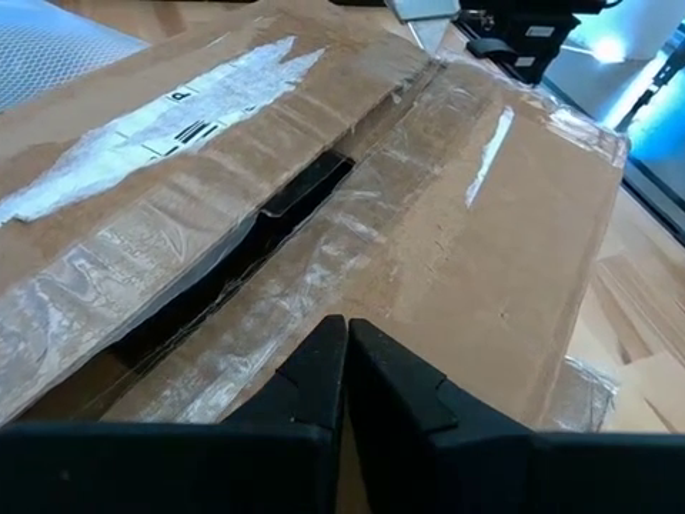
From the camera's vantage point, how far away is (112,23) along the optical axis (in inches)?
14.19

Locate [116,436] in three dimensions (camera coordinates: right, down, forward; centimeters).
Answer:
(-1.7, 1.4, 3.4)

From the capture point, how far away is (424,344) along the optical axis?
0.126 m

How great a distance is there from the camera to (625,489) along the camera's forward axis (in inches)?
1.45

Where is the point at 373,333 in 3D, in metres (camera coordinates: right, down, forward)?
(0.006, 0.015, 0.094)

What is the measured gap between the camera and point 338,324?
0.324ft

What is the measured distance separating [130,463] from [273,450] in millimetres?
11

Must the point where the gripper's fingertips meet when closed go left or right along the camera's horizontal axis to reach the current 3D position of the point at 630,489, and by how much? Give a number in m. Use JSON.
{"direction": "right", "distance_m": 0.022}

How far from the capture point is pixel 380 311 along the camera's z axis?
0.131m

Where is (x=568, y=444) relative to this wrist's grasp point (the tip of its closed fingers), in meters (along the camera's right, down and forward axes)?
(0.016, -0.006, -0.074)

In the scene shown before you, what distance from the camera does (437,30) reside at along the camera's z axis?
47.6 centimetres

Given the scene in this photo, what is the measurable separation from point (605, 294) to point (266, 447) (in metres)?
0.330

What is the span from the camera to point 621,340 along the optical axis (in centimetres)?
29.2

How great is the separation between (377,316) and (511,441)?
3.62 inches

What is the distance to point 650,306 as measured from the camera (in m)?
0.317

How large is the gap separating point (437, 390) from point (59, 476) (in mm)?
52

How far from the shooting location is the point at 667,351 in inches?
11.65

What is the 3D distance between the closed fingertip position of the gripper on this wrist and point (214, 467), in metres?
0.076

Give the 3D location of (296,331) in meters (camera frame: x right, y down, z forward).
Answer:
(-0.012, 0.020, 0.120)

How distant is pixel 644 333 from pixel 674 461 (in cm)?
31.1

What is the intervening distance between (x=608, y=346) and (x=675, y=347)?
0.049 meters
